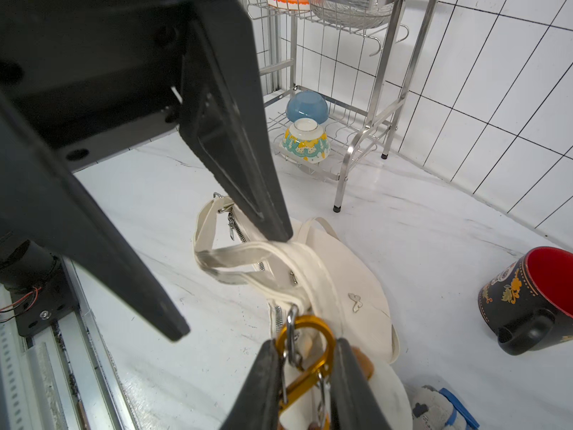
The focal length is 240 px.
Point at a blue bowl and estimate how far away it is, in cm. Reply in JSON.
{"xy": [306, 105], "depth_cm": 60.1}
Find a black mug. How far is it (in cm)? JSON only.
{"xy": [547, 306], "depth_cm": 29.4}
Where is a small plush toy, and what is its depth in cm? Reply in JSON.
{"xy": [439, 412], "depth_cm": 27.6}
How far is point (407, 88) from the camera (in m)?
0.50
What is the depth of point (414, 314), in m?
0.39
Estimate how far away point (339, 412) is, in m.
0.06
